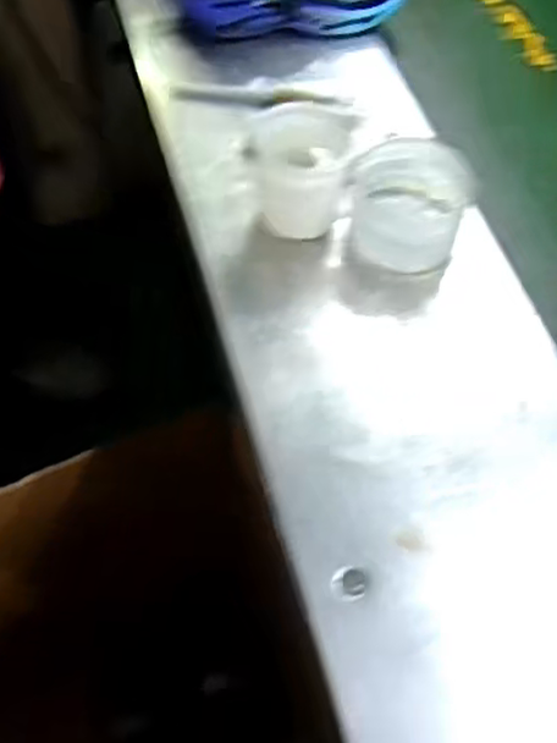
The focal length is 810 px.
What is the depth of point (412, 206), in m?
0.611
